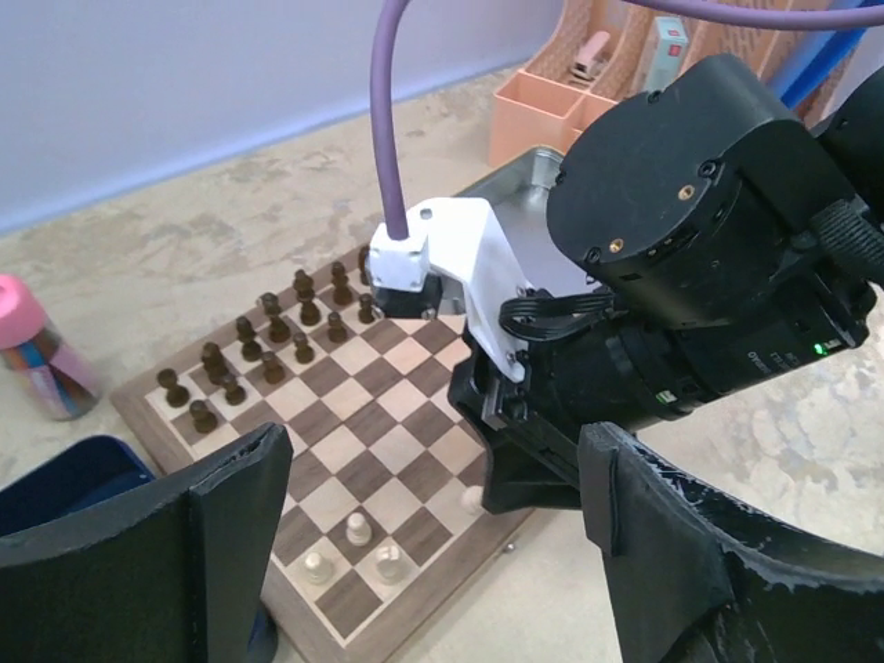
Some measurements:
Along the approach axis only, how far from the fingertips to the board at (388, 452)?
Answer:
about 14.7 centimetres
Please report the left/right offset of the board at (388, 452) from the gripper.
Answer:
left: 5.3 centimetres
